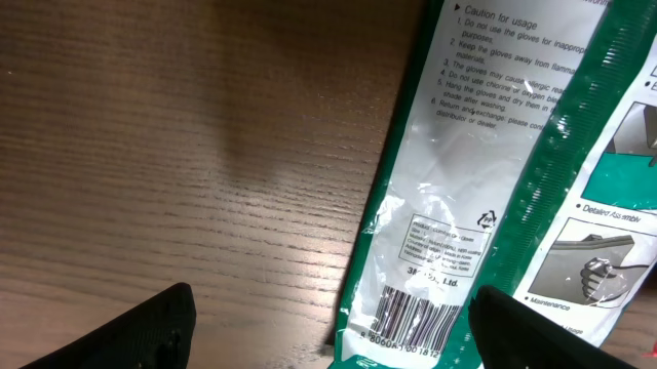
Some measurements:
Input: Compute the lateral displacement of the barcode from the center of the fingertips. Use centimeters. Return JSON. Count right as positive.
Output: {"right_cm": 3.9}
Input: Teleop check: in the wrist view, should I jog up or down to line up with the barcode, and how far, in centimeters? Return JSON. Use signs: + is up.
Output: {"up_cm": -5.1}
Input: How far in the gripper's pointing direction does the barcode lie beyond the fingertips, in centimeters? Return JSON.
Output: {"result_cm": 3.8}
